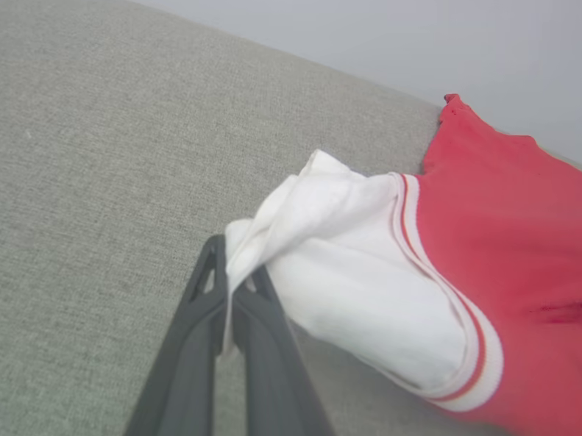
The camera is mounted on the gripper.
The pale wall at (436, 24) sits 21.1 in from the camera.
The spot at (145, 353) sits 5.3 in from the camera.
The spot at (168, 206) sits 7.2 in from the camera.
